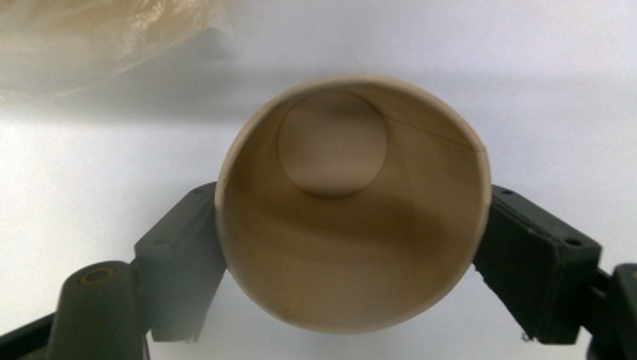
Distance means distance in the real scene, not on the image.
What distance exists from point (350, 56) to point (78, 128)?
0.131 metres

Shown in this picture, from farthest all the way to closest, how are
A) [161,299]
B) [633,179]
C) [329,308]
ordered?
[633,179] > [329,308] > [161,299]

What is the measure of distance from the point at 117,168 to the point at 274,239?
0.341ft

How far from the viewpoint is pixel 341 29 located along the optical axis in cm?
14.0

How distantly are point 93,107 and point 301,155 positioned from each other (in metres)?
0.098

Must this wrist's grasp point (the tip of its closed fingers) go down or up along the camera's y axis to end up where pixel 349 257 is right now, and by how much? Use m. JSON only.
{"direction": "down", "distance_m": 0.020}

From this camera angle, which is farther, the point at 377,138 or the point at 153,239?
the point at 377,138

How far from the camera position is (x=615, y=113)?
154 millimetres

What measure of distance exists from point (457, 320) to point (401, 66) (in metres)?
0.152

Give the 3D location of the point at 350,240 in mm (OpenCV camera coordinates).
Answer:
(13, 23, 125)

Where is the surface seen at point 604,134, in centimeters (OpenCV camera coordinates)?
(14.0, -2.2, 15.8)

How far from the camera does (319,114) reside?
14.9cm

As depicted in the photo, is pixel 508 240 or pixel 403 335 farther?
pixel 403 335

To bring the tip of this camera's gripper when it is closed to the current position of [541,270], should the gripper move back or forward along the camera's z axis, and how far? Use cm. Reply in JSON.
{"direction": "back", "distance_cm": 4.3}

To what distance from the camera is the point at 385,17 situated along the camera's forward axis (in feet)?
0.455

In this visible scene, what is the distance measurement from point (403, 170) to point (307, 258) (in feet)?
0.178

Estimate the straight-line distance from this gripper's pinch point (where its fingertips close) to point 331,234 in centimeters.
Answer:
2.3

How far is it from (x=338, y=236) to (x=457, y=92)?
8.7 cm

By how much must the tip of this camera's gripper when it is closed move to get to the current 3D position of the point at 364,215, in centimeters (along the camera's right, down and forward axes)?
(1.1, 0.9, 3.0)

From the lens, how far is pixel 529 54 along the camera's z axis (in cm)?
14.5

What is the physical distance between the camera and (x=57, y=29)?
0.426ft

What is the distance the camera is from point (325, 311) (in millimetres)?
88

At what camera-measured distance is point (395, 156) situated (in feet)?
0.468

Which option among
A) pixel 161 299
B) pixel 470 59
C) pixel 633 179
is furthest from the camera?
pixel 633 179

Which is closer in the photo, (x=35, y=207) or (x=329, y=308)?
(x=329, y=308)

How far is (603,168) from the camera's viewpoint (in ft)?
0.538

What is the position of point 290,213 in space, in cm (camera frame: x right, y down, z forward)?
(-1.1, 1.4, 13.5)
